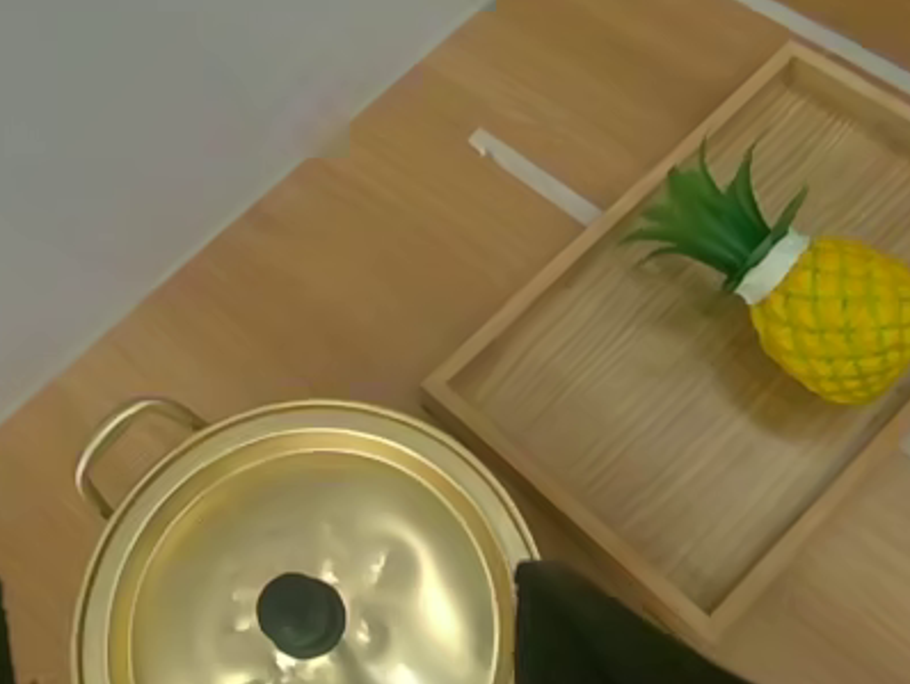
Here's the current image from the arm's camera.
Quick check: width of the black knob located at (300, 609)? The black knob located at (300, 609): about 3.0 cm.
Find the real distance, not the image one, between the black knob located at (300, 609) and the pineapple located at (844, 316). About 23.5 cm, straight-line.
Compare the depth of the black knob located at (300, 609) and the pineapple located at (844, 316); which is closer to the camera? Going with the black knob.
